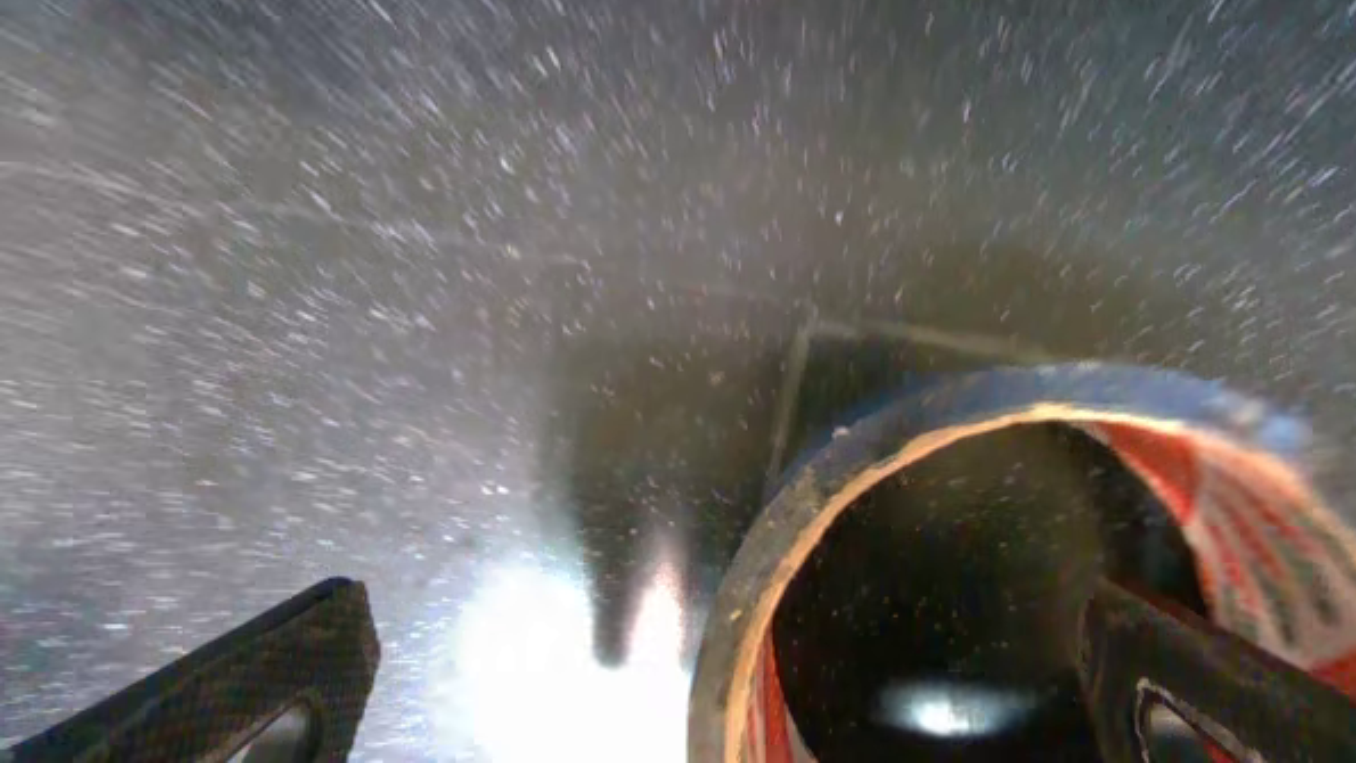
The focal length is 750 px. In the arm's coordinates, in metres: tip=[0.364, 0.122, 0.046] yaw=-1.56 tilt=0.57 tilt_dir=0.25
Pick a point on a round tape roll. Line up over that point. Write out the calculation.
Round tape roll: pixel (958, 408)
Where the gripper would land: (727, 589)
Gap right in the picture ≈ 0.027 m
Gap up in the picture ≈ 0.025 m
Picture right, in the arm's axes = (cos(yaw), sin(yaw)) = (cos(-1.56), sin(-1.56)) = (0.011, -1.000)
Picture up, in the arm's axes = (-sin(yaw), cos(yaw)) = (1.000, 0.011)
Move = gap right × picture right + gap up × picture up = 0.027 × (0.011, -1.000) + 0.025 × (1.000, 0.011) = (0.025, -0.027) m
New position = tip + move = (0.364, 0.122) + (0.025, -0.027) = (0.389, 0.095) m
Length of the move = √(0.025² + (-0.027)²) = 0.037 m
Already lined up (within 0.02 m)? 0.037 ≥ 0.02, so no
